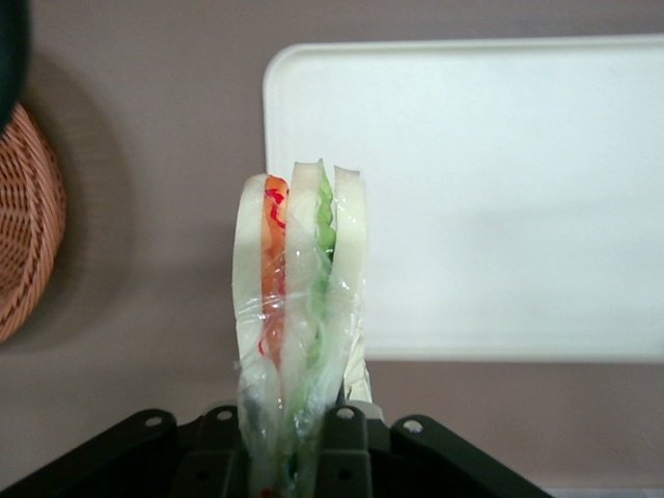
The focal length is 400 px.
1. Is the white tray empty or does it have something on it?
The visible part of the white tray looks empty.
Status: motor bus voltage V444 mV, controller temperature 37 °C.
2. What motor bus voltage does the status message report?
The status message reports a motor bus voltage of V444 mV.
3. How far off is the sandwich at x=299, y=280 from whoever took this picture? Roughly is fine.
Roughly 14 centimeters from the viewpoint.
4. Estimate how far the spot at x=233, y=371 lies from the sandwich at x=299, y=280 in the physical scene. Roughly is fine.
Just about 28 centimeters.
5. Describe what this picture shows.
A black gripper holds a plastic-wrapped sandwich above a greyish surface, with a white tray to the right and part of a woven basket at the left edge.
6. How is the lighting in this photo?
The lighting is rather dim and soft, though things are still easy to make out.
